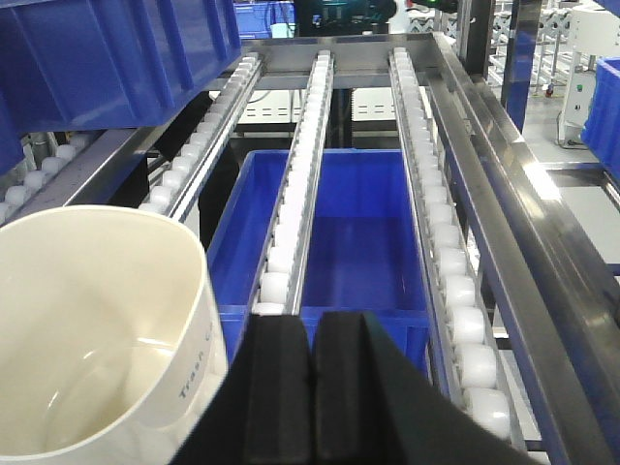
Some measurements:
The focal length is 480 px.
What distance separates the white bin at (88, 330) from the camera? [metres] Just the number.
0.309
What distance separates the surface at (527, 62) from the camera? [metres] Just the number.
0.703
What distance separates the rails at (301, 185) from the camera? [metres] Just the number.
0.515
What distance separates the surface at (340, 355) from the camera? [metres] Just the number.
0.097
What distance separates the steel side rail at (523, 223) from the camera? [metres] Just the number.
0.406
What distance separates the surface at (422, 145) from the camera? [metres] Just the number.
0.572
